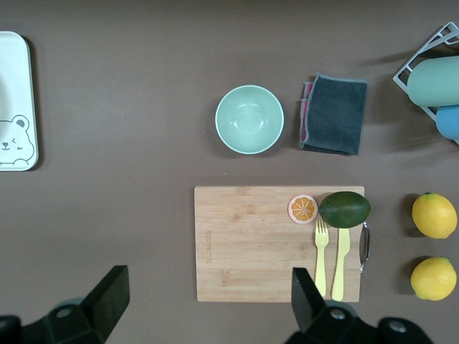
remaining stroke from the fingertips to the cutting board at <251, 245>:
37 cm
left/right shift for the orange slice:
Right: 15 cm
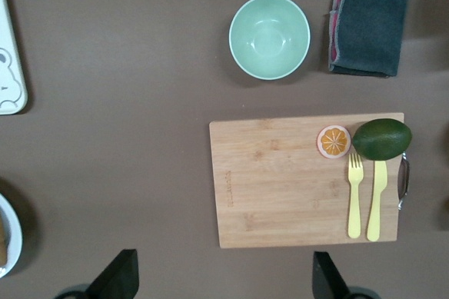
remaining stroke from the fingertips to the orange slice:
34 cm
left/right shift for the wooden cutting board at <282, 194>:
Right: 8 cm
